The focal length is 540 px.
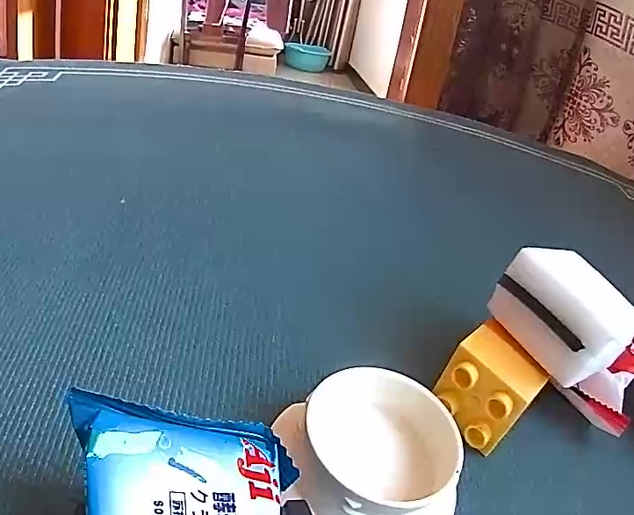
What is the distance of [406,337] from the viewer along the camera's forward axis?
22.7 cm

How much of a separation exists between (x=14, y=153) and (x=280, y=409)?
0.762 feet

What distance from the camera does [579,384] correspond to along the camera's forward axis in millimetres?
201

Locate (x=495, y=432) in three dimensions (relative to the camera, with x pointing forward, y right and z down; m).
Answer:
(0.177, 0.065, 0.057)

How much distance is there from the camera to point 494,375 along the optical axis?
0.566ft

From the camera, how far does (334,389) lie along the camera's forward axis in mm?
160

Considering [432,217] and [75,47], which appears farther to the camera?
[75,47]

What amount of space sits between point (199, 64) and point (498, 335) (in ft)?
10.871

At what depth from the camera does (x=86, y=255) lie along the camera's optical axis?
0.222m

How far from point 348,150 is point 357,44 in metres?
3.929

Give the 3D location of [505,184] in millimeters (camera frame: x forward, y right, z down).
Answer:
(408, 149, -61)

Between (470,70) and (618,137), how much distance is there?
297mm

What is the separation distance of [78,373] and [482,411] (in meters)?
0.141

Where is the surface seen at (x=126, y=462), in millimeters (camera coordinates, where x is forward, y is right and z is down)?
(99, -38, 41)

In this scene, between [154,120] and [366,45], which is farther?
[366,45]

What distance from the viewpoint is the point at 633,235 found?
1.401 feet

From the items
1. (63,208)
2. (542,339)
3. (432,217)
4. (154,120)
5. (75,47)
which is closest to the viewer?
(542,339)

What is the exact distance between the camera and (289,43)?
3.795m

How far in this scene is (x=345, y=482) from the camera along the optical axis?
133 millimetres

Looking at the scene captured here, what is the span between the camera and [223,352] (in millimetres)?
194

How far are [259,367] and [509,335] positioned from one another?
94mm

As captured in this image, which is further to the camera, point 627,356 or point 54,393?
point 627,356

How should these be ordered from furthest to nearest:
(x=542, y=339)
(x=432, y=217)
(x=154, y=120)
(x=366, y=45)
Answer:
(x=366, y=45) → (x=154, y=120) → (x=432, y=217) → (x=542, y=339)
